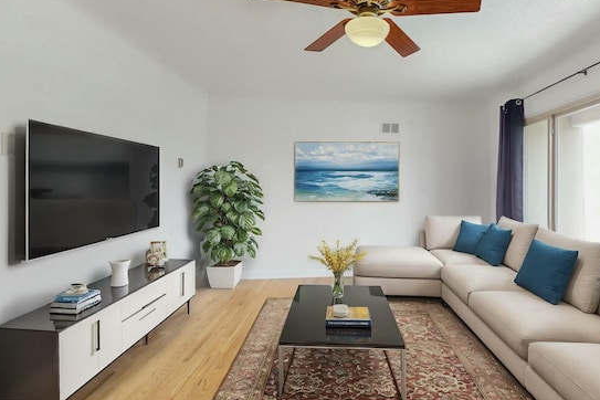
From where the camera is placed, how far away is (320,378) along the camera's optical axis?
2361mm

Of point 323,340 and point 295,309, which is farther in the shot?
point 295,309

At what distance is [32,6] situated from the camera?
209 cm

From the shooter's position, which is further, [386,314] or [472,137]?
[472,137]

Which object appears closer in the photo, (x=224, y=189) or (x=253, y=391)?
(x=253, y=391)

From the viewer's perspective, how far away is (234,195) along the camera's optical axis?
175 inches

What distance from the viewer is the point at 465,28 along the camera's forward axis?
2613 millimetres

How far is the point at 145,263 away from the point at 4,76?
1874mm

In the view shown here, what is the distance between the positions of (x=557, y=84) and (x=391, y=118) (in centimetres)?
197

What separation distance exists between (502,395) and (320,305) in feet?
4.14

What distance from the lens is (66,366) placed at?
1875 mm

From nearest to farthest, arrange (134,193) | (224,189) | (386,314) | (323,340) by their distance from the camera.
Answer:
(323,340) → (386,314) → (134,193) → (224,189)

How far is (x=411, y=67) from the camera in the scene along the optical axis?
3536mm

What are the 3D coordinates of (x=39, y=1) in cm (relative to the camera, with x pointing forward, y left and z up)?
(214, 159, 121)

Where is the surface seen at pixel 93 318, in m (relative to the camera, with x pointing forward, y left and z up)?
(2.08, 1.19, -0.68)

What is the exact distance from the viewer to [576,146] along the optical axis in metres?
3.53

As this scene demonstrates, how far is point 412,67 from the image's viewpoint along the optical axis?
3.54 meters

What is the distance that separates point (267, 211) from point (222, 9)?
9.87 feet

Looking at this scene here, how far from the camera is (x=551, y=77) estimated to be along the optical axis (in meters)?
3.59

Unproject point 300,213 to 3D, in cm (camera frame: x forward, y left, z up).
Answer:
(500, 0, -19)

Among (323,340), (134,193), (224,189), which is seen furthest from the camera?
(224,189)

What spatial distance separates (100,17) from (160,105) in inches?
45.1

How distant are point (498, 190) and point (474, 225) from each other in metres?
0.72
